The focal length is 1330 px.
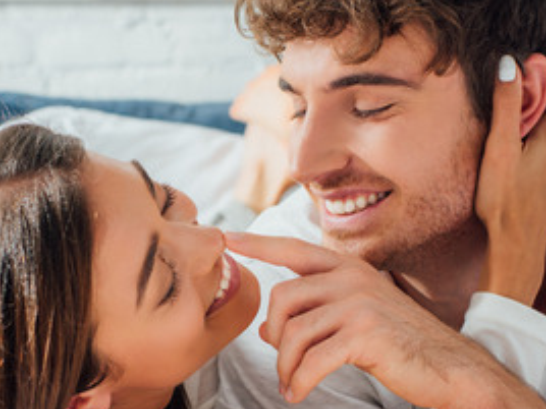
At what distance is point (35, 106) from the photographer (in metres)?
2.47

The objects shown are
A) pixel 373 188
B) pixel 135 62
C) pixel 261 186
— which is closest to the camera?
pixel 373 188

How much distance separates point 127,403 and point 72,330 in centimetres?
22

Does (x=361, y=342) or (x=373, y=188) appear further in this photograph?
(x=373, y=188)

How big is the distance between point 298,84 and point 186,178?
2.43 ft

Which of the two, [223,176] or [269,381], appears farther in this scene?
[223,176]

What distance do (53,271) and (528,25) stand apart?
2.38ft

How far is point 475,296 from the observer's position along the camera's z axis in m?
1.42

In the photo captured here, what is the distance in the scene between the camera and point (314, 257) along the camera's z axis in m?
1.38

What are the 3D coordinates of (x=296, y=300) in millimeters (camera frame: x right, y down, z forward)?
(23, 94, 1302)

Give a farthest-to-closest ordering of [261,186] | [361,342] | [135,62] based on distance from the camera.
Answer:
[135,62]
[261,186]
[361,342]

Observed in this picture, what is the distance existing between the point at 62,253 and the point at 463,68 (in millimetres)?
605

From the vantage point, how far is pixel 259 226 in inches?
69.3

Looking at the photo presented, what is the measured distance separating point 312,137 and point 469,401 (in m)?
0.37

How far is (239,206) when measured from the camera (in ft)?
7.00

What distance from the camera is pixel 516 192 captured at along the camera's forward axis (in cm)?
150

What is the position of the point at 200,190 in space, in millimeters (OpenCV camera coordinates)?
(-122, -24, 2230)

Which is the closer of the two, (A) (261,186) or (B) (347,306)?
(B) (347,306)

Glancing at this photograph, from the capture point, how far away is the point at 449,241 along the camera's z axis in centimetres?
161

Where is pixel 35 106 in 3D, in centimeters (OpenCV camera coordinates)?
(-44, -18, 247)

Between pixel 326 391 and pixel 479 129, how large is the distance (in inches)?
14.3

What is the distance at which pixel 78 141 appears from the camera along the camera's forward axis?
4.19 ft

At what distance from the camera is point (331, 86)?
1.51 meters
